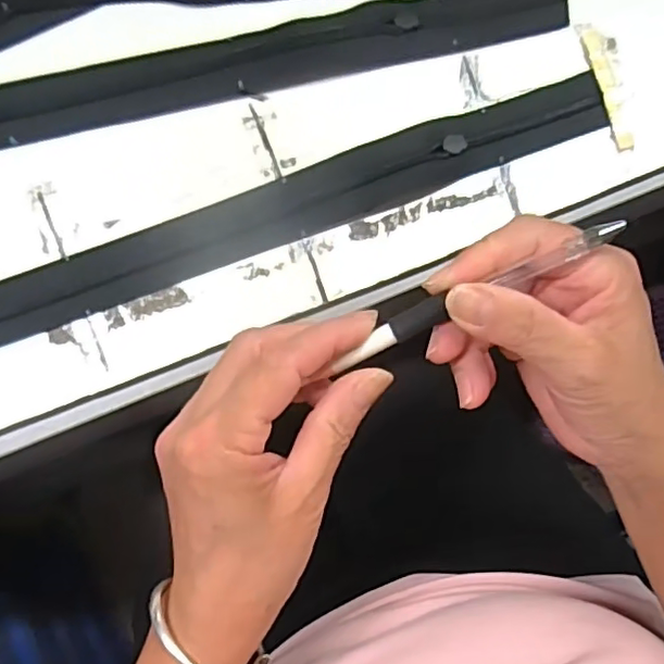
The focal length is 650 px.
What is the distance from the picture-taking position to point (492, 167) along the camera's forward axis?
355 millimetres

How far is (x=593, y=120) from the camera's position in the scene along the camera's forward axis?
0.361 meters

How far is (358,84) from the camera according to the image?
14.05 inches

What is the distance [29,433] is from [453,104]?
278 millimetres

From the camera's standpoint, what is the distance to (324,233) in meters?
0.349

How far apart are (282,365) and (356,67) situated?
0.186 metres

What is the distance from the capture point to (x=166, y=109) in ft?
1.162

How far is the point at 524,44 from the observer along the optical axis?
0.364 metres

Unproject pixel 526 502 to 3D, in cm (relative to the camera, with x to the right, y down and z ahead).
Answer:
(12.2, 10.7, 38.8)

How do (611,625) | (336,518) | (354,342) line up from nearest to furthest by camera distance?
(354,342)
(611,625)
(336,518)

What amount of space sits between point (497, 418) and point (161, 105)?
0.254 metres

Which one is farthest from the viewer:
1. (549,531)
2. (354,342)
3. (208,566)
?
(549,531)

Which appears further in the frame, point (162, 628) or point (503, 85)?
point (503, 85)

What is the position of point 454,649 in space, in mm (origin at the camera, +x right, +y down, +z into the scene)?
(63, 164, 312)

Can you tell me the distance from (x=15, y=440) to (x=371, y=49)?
0.270 m

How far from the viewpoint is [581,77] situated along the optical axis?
36.3 centimetres

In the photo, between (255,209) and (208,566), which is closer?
(208,566)

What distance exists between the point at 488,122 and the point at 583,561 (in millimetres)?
258

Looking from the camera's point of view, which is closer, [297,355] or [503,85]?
[297,355]

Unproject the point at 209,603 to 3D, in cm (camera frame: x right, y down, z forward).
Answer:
(-4.8, 10.6, 24.5)

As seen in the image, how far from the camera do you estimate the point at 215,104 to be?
0.355m

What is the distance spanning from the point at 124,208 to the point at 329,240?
10.3cm

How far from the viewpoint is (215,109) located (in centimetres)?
35.5
